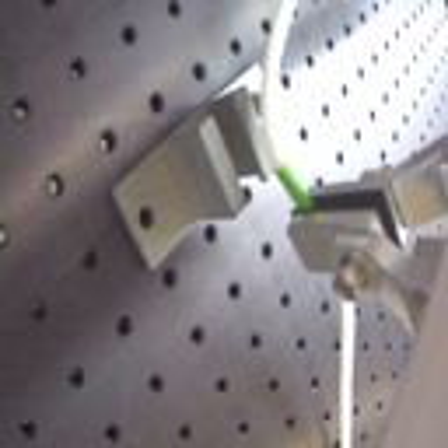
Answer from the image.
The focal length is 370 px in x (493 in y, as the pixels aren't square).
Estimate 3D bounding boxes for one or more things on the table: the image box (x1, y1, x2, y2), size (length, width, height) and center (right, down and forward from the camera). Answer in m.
metal bracket: [112, 91, 270, 270]; [0.053, 0.029, 0.029]; [-0.012, -0.013, 0.142] m

